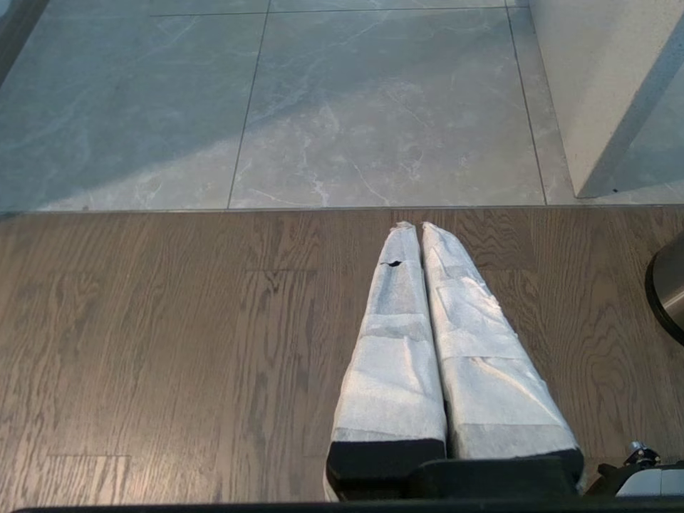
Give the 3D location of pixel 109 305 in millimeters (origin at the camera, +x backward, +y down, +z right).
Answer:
(-826, 85, -400)

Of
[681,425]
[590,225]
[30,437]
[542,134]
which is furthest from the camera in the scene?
[542,134]

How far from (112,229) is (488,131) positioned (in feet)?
2.511

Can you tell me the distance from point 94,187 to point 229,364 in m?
0.486

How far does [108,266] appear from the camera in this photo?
2.840 ft

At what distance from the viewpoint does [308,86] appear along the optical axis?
3.470 feet

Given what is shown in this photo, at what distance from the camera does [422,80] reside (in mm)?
1039

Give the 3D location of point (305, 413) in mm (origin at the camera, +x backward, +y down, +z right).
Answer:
(-706, 239, -56)

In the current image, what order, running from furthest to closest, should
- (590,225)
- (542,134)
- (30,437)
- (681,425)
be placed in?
1. (542,134)
2. (590,225)
3. (30,437)
4. (681,425)

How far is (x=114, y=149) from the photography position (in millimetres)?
1007

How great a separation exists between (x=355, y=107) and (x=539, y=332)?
606mm

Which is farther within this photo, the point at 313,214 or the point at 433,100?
the point at 433,100

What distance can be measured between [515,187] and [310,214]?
397 mm

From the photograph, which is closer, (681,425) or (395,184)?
(681,425)

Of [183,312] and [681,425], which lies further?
[183,312]

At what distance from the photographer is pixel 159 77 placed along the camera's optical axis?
111.2cm

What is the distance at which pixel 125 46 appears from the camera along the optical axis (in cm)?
117.8

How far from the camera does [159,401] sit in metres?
0.736

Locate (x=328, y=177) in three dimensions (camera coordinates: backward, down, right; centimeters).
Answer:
(-92.5, -15.5, -2.8)

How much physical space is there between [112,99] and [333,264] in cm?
67.4

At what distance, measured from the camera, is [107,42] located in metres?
1.192

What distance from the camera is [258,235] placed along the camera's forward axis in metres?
0.872

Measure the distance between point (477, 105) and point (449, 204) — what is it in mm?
271
